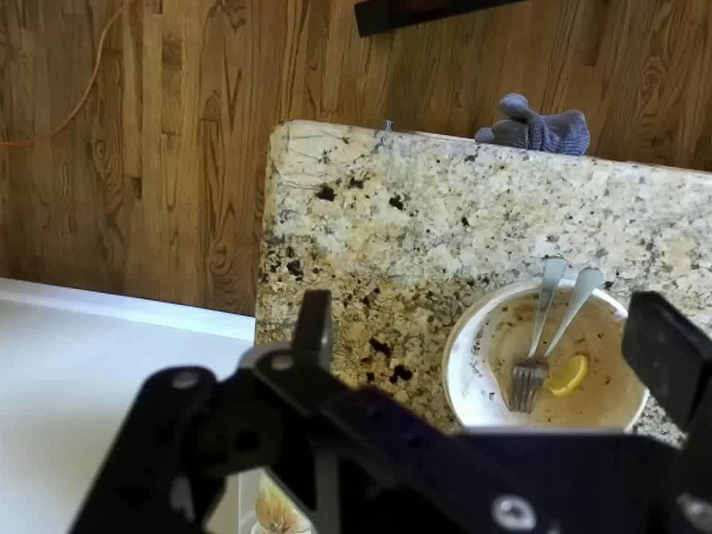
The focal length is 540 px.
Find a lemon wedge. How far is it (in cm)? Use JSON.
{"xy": [565, 379], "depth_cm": 61.2}
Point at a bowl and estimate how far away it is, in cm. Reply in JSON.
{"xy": [489, 338], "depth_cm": 61.2}
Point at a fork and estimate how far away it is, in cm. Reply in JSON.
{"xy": [529, 371], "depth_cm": 61.2}
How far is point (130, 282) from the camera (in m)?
1.711
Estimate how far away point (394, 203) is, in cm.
59.7
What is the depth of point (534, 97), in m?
1.409
